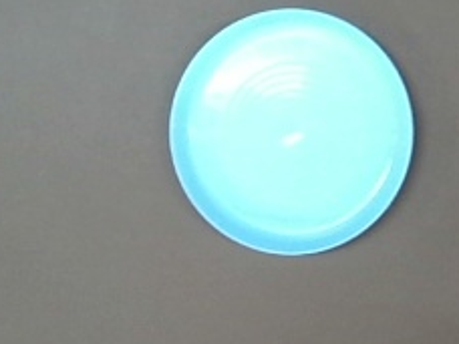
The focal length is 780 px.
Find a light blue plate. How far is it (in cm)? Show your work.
Pixel: (292, 131)
Edge pixels: (205, 45), (378, 217)
Apparent span = sqrt((378 - 205)^2 + (217 - 45)^2) = 244 px
Real span: about 18.4 cm
Distance from the camera = focal length * real span / apparent span = 780 * 18.4 / 244 = 58.8 cm
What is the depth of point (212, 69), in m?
0.595
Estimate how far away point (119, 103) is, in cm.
61.8
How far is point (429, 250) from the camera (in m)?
0.613
